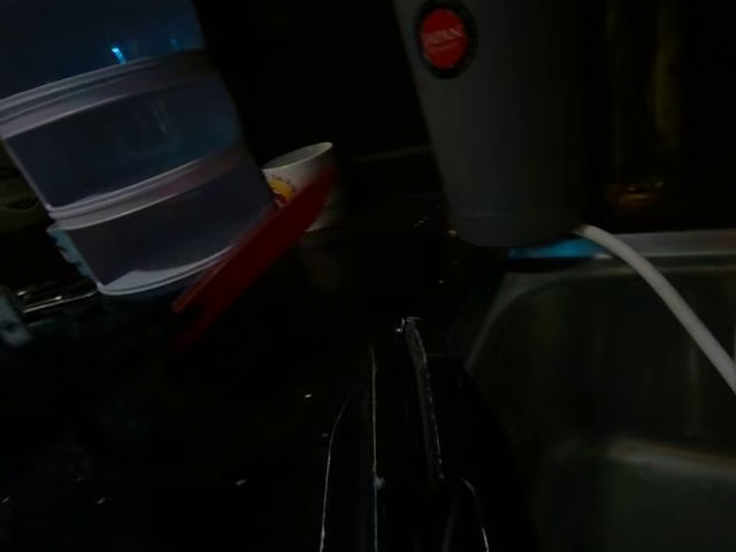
the camera and pixel x=246, y=133 less than 85 centimetres apart?
Answer: yes
I'm trying to figure out if pixel x=477, y=175 or pixel x=79, y=183 is closer to the camera. Which?
Answer: pixel x=477, y=175
distance camera pixel x=534, y=21
Answer: 29.1 centimetres
